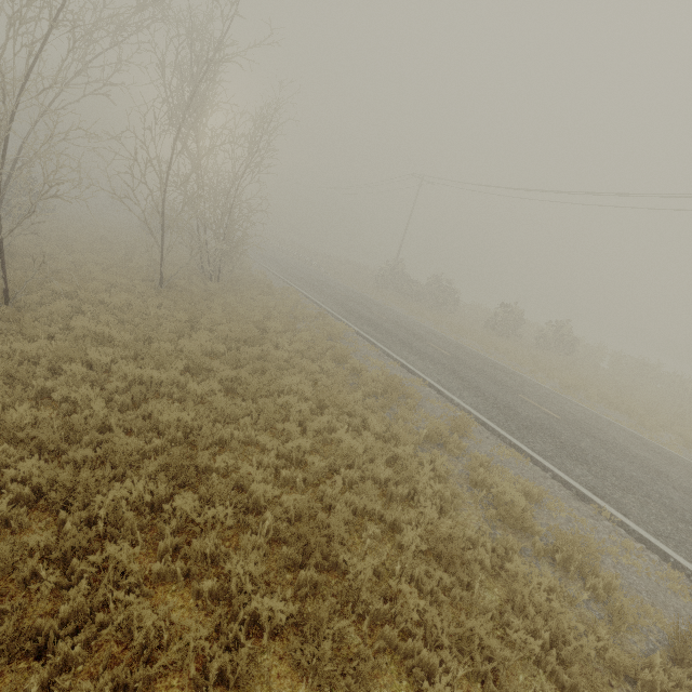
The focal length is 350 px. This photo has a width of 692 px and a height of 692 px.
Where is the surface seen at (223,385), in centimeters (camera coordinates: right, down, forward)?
(-342, 110, 966)

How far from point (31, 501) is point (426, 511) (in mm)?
6233

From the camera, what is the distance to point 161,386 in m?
8.83

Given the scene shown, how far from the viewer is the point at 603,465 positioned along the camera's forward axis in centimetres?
995

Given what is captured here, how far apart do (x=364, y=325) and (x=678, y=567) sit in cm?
1464

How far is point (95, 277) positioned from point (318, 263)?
31.3 metres

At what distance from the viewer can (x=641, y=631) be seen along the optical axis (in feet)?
17.6

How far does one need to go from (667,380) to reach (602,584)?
1030 inches

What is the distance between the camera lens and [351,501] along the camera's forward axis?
252 inches

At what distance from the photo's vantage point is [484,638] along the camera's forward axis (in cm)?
446

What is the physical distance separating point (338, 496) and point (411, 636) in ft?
7.67

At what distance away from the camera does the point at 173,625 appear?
3932mm

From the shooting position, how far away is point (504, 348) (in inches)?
862

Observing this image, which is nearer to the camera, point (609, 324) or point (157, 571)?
point (157, 571)

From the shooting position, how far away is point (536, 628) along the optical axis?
489 cm

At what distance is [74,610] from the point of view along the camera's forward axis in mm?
3834

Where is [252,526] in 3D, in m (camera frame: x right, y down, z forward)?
(-1.46, 2.81, 5.40)

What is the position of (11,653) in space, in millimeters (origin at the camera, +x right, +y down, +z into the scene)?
(-3321, 3053, 3434)

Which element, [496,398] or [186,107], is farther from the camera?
[186,107]

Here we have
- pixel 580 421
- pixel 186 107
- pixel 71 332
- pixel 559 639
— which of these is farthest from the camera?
pixel 186 107

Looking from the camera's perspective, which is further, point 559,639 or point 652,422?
point 652,422

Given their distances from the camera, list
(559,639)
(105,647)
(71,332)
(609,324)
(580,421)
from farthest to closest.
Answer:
(609,324) > (580,421) > (71,332) > (559,639) > (105,647)
